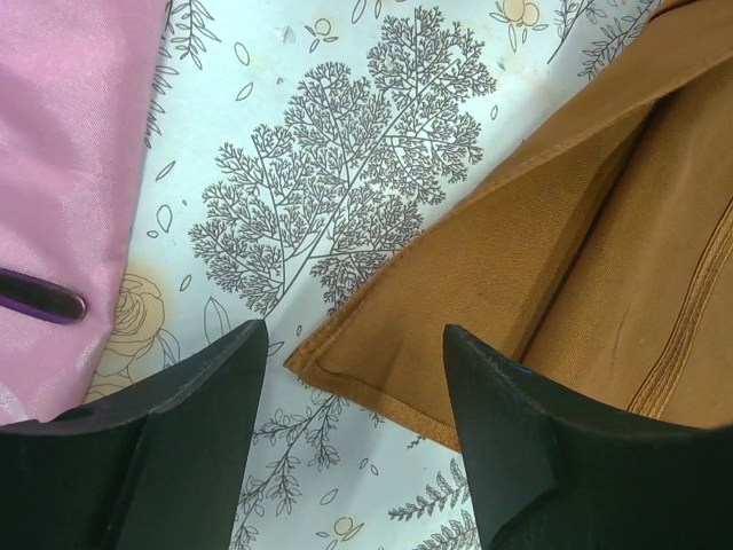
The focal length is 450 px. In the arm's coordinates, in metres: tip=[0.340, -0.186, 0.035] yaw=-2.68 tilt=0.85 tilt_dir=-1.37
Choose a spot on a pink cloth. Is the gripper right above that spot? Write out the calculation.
Pink cloth: at (77, 57)
Spot straight below the gripper: (342, 325)
Error right in the image ≈ -0.077 m
Error up in the image ≈ 0.076 m
Image right, in the arm's axes = (cos(yaw), sin(yaw)) = (cos(-2.68), sin(-2.68)) = (-0.895, -0.445)
Image up, in the arm's axes = (-sin(yaw), cos(yaw)) = (0.445, -0.895)
Move = error right × image right + error up × image up = -0.077 × (-0.895, -0.445) + 0.076 × (0.445, -0.895) = (0.103, -0.034) m
New position = tip + move = (0.340, -0.186) + (0.103, -0.034) = (0.443, -0.220) m
Distance to move = √(0.103² + (-0.034)²) = 0.108 m
Lined up (within 0.02 m)? 0.108 ≥ 0.02, so no
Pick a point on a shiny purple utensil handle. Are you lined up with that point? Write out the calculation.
Shiny purple utensil handle: at (26, 295)
Spot straight below the gripper: (342, 325)
Error right in the image ≈ -0.099 m
Error up in the image ≈ 0.014 m
Image right, in the arm's axes = (cos(yaw), sin(yaw)) = (cos(-2.68), sin(-2.68)) = (-0.895, -0.445)
Image up, in the arm's axes = (-sin(yaw), cos(yaw)) = (0.445, -0.895)
Move = error right × image right + error up × image up = -0.099 × (-0.895, -0.445) + 0.014 × (0.445, -0.895) = (0.095, 0.032) m
New position = tip + move = (0.340, -0.186) + (0.095, 0.032) = (0.435, -0.154) m
Distance to move = √(0.095² + 0.032²) = 0.100 m
Lined up (within 0.02 m)? 0.100 ≥ 0.02, so no
